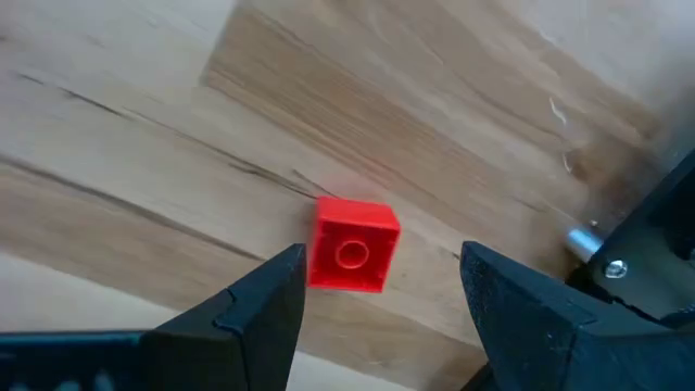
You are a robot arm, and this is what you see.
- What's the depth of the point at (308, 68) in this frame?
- 129 mm
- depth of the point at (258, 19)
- 120 mm
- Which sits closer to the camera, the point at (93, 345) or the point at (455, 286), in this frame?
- The point at (93, 345)
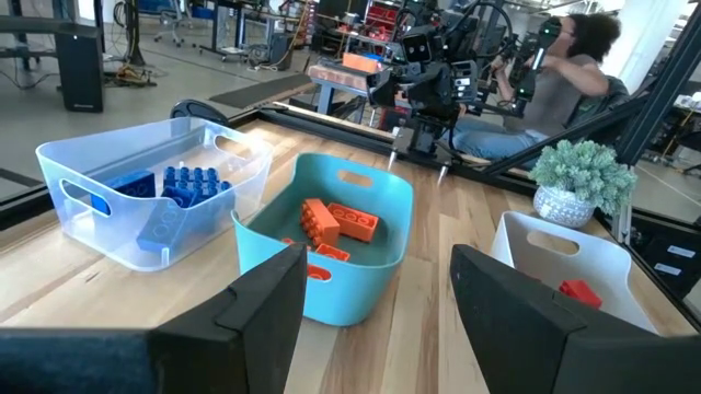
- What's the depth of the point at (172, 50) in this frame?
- 4660 mm
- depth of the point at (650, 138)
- 640 mm
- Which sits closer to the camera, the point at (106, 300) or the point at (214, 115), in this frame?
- The point at (106, 300)
